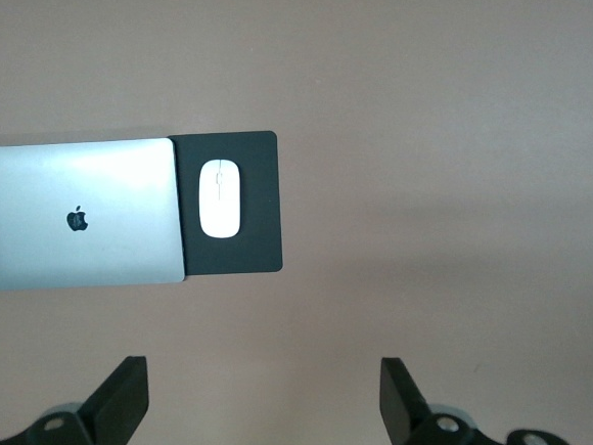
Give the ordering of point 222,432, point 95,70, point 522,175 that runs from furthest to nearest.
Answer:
point 222,432
point 522,175
point 95,70

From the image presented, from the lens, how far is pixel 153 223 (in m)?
0.574

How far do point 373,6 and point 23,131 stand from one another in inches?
20.85

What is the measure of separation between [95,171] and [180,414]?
15.79 inches

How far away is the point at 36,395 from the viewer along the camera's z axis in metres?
0.614

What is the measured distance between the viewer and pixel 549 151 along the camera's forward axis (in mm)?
587

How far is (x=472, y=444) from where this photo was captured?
0.099 m

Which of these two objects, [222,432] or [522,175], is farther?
[222,432]

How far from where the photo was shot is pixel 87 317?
0.600 meters

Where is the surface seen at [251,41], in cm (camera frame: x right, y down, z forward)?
(-6.4, -25.3, 55.5)

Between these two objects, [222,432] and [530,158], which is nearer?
[530,158]

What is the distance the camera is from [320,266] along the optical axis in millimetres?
600

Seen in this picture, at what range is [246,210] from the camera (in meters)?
0.585

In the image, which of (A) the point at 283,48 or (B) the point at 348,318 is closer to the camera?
(A) the point at 283,48

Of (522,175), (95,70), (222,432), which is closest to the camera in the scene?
(95,70)

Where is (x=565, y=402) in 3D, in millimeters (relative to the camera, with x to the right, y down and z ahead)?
(435, 291, 640)

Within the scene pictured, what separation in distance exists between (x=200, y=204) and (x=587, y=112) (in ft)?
1.890

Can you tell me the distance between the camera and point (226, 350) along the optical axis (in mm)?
613

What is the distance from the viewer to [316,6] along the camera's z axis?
551 mm

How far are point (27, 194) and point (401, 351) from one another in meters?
0.609

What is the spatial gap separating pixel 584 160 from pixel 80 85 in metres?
0.740

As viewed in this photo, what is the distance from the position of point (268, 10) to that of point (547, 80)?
40.9 centimetres

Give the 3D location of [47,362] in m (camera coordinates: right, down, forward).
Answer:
(-0.392, 0.221, 0.607)
